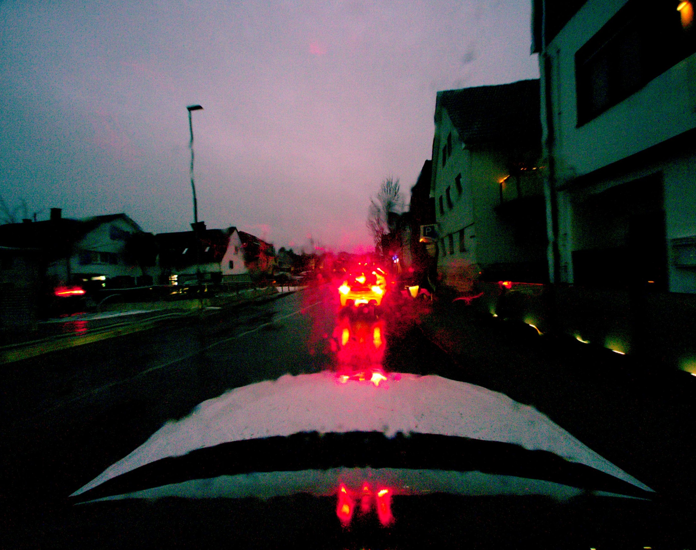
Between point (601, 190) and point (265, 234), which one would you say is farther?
point (265, 234)

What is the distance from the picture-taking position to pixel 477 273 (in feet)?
39.8

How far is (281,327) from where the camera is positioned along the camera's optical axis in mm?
7666

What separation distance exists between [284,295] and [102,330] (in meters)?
11.5

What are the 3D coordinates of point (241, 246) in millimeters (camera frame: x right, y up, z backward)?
(-18833, 4430, -44103)

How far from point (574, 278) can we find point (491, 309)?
2.29 meters

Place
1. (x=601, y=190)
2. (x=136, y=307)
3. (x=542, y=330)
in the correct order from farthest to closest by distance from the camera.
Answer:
(x=136, y=307), (x=601, y=190), (x=542, y=330)

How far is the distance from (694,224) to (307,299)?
14.2 metres

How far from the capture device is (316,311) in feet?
35.0

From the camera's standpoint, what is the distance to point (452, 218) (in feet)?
51.0

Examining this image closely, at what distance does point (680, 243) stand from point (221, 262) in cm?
4225

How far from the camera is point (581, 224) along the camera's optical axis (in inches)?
259

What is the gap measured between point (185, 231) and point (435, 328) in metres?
47.8

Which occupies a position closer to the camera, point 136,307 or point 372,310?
point 372,310

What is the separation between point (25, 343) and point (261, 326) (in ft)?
16.5

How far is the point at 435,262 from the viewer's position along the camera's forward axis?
20863 mm

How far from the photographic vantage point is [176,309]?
11801mm

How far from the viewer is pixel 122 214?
2467 cm

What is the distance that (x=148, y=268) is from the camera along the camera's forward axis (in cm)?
2740

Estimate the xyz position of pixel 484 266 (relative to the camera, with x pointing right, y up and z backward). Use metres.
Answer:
(6.04, 0.34, -11.98)

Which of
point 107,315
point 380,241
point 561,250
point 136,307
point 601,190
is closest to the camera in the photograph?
point 601,190

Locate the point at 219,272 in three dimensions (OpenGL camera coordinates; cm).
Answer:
(-1933, 10, -3771)

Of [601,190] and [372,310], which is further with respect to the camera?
[372,310]
